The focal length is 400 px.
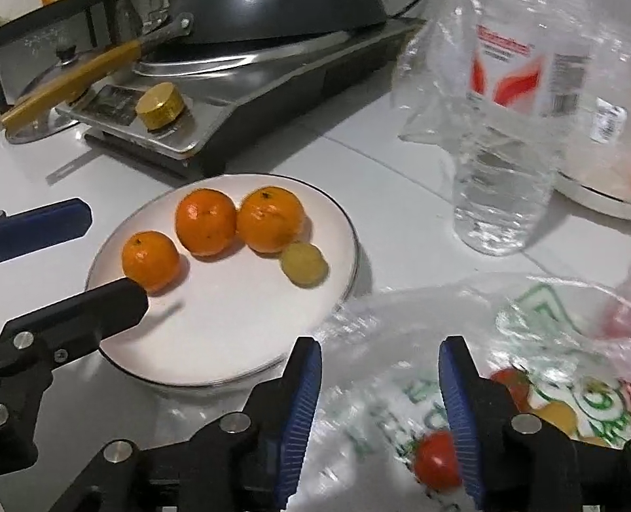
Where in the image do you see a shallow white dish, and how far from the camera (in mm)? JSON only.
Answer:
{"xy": [613, 200], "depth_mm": 245}

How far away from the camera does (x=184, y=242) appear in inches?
10.19

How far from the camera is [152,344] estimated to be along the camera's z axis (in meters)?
0.225

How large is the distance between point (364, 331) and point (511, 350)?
84 mm

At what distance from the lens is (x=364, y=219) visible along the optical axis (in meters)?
0.303

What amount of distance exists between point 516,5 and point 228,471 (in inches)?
8.94

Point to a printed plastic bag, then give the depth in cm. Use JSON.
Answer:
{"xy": [559, 377], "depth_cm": 17.6}

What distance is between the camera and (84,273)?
28.9cm

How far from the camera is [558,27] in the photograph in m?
0.152

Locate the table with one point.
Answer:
(25, 154)

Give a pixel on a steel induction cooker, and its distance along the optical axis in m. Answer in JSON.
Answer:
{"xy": [268, 101], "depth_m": 0.343}

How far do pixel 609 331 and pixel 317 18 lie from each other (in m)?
0.405

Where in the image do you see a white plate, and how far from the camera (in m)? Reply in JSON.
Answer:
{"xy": [228, 329], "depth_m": 0.231}

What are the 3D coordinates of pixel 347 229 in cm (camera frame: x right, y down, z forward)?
(2.0, -1.7, 24.8)

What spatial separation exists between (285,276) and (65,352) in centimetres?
16.3

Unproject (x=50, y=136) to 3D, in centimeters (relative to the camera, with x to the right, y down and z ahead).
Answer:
(-43.2, -18.0, 52.3)

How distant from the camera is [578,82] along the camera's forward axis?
0.571 ft

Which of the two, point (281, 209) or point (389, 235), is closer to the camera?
point (281, 209)

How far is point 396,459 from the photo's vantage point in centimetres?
17.3

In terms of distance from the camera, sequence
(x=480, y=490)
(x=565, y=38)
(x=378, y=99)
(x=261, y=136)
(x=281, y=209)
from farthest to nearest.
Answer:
(x=378, y=99) > (x=261, y=136) > (x=281, y=209) > (x=565, y=38) > (x=480, y=490)

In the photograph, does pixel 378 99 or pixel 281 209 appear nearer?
pixel 281 209

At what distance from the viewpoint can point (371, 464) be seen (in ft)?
0.568

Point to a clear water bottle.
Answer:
(516, 89)
